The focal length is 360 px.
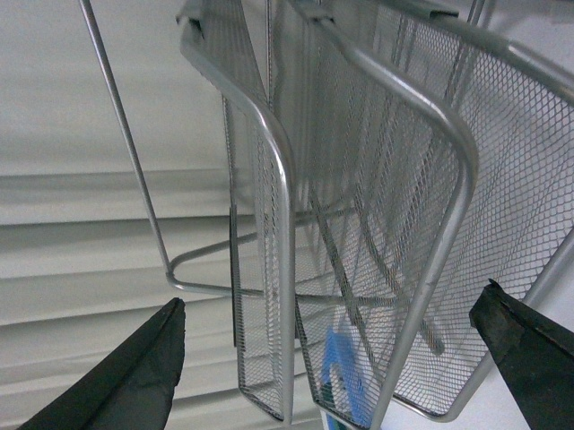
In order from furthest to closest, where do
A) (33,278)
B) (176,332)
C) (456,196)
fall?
1. (33,278)
2. (456,196)
3. (176,332)

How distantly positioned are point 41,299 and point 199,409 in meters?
0.490

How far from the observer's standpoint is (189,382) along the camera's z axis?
790mm

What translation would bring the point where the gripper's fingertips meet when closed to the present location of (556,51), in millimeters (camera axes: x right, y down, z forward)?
(136, -113, 90)

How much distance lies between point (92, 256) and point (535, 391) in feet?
1.758

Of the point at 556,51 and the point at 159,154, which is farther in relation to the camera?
the point at 159,154

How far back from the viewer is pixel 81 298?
0.568 meters

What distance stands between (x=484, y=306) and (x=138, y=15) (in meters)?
0.405

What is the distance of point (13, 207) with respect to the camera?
1.476 ft

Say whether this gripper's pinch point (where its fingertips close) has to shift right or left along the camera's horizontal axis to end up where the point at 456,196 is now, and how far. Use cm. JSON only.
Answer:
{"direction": "right", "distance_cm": 4.9}

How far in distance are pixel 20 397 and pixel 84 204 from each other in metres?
0.492

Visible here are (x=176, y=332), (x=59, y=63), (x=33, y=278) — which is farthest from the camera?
(x=33, y=278)

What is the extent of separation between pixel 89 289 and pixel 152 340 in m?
0.569

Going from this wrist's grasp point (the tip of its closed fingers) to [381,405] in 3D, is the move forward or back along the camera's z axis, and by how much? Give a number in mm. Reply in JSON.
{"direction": "forward", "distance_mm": 102}

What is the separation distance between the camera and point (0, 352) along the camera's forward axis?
588 millimetres

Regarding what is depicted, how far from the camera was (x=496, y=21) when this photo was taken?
22.9cm

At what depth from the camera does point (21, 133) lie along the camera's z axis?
41.4 cm

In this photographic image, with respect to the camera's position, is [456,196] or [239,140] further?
[239,140]

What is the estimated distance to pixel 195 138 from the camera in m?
0.460

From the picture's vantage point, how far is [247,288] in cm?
37.5

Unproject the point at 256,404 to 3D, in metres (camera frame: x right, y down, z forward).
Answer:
(-0.024, 0.147, 0.281)

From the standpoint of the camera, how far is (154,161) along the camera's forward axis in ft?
1.545

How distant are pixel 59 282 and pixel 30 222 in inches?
4.69

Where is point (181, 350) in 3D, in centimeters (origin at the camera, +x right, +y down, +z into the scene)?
(-2.9, 3.6, 9.7)

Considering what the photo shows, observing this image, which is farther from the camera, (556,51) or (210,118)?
(210,118)

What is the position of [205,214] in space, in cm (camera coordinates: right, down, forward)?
(-12.0, -0.7, 52.4)

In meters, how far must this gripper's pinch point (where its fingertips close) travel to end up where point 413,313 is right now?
0.067
